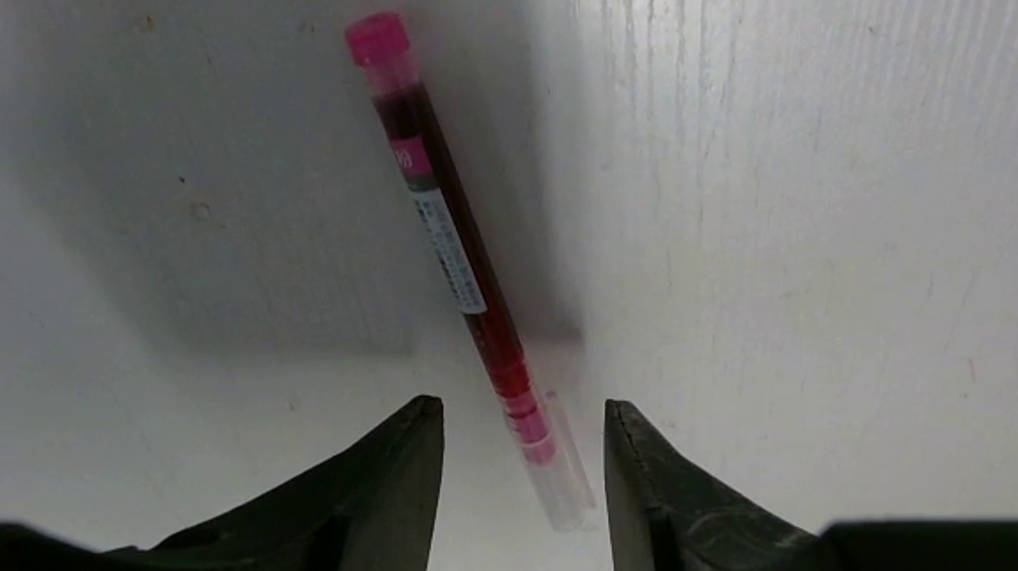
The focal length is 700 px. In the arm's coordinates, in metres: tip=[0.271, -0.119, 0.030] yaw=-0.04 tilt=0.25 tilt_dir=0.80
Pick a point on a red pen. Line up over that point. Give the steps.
Red pen: at (378, 43)
Where the gripper would land: (511, 366)
Offset right in the image ≈ -0.019 m
Offset up in the image ≈ 0.072 m
Image right, in the arm's axes = (cos(yaw), sin(yaw)) = (cos(-0.04), sin(-0.04)) = (0.999, -0.040)
Image up, in the arm's axes = (-sin(yaw), cos(yaw)) = (0.040, 0.999)
Move = offset right × image right + offset up × image up = -0.019 × (0.999, -0.040) + 0.072 × (0.040, 0.999) = (-0.016, 0.073) m
Target = tip + move = (0.271, -0.119) + (-0.016, 0.073) = (0.255, -0.046) m
Length of the move = √((-0.016)² + 0.073²) = 0.075 m
Lined up before moving (within 0.02 m)? 0.075 ≥ 0.02, so no
